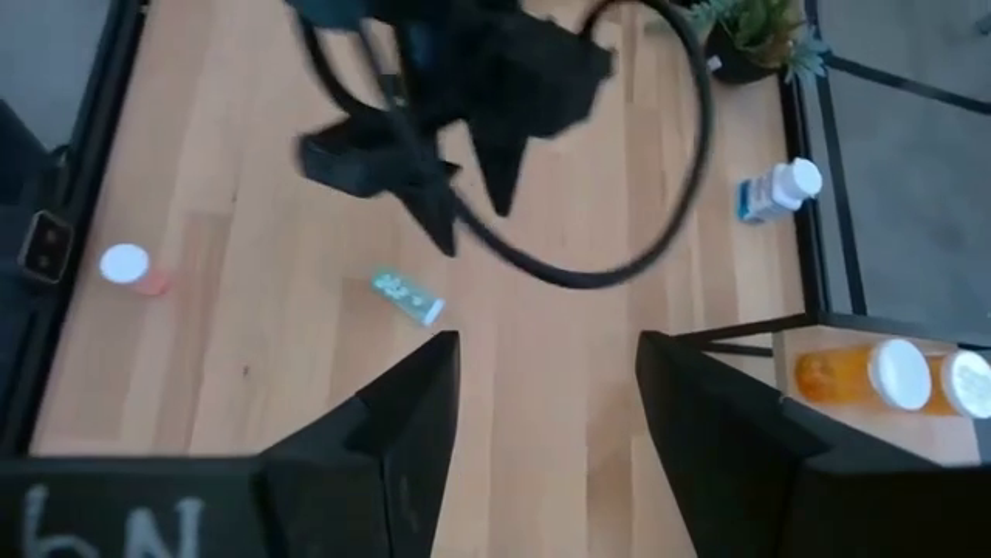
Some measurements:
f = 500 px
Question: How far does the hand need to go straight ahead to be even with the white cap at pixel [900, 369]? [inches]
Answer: Around 7.2 inches to go.

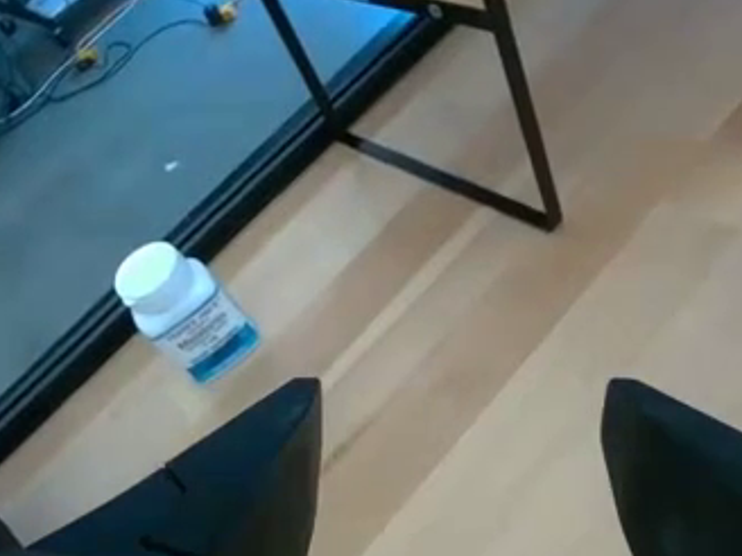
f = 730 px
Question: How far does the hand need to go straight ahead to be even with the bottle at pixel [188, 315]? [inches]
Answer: Around 11.3 inches to go.

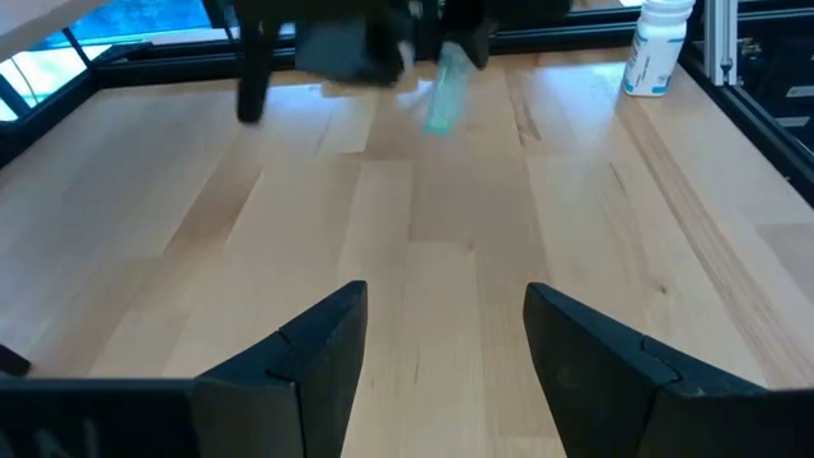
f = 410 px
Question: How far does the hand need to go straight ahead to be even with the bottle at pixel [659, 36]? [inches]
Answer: Around 11.9 inches to go.

